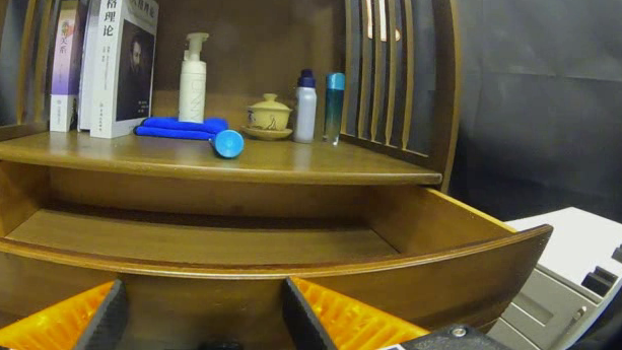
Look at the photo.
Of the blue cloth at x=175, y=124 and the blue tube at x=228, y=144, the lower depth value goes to the blue tube.
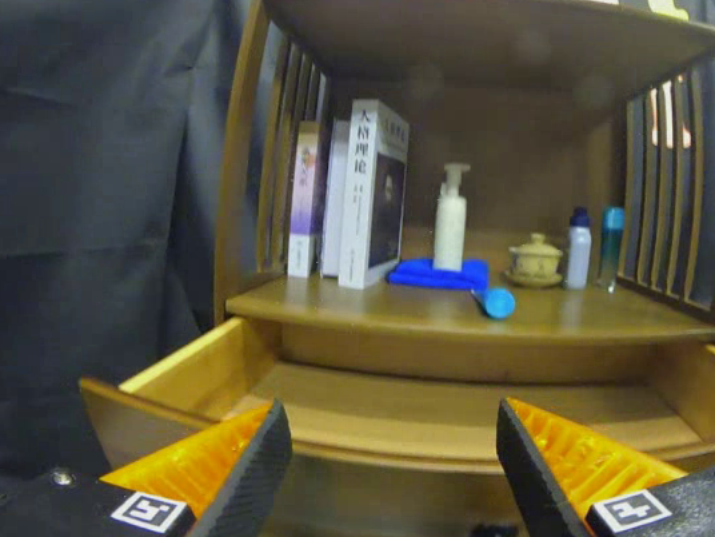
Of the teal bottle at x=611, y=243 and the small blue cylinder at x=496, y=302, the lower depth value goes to the small blue cylinder.
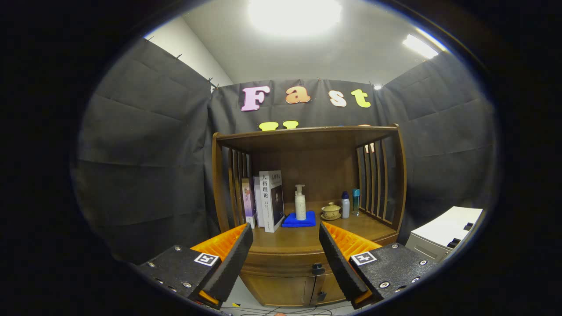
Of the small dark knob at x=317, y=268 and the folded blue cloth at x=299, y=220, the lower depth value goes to the small dark knob.
